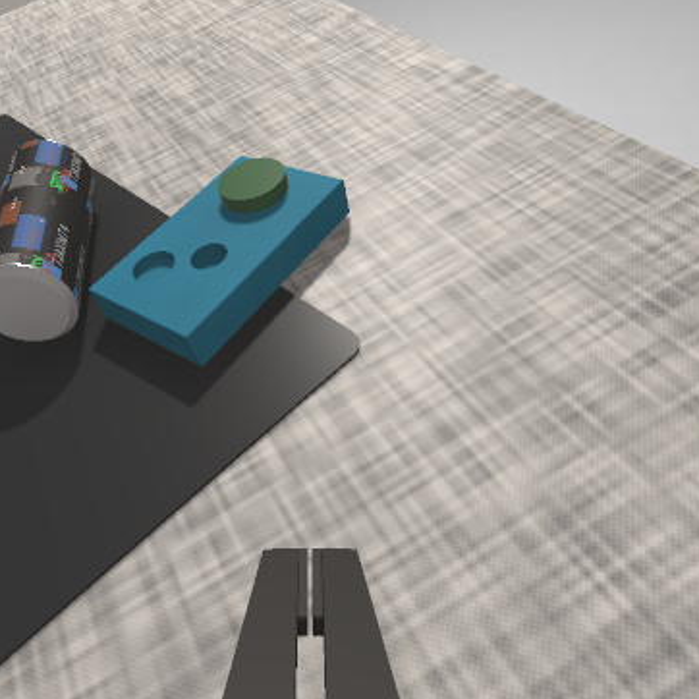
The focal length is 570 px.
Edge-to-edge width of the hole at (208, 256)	2 cm
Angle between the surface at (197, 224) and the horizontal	0 deg
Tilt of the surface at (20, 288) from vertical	0 deg
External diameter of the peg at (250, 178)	4 cm
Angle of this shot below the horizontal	48 deg
